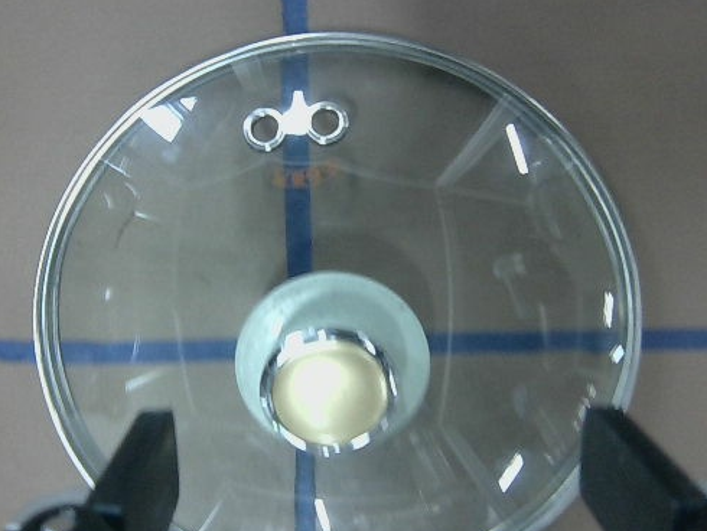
Q: Pixel x=471, y=326 — depth?
A: 279 millimetres
Q: Pixel x=351, y=409 — depth?
A: 213 millimetres
Q: Pixel x=561, y=208 — depth?
A: 269 millimetres
Q: Pixel x=628, y=169 — depth?
A: 267 millimetres
